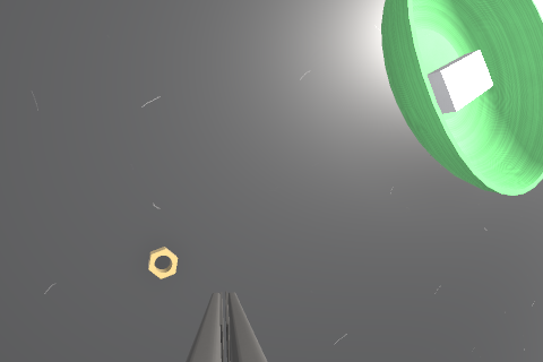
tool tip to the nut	63 mm
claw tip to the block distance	204 mm
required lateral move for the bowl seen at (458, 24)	right
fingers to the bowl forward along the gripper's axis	129 mm
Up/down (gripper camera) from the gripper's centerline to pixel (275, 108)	up
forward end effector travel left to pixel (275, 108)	89 mm
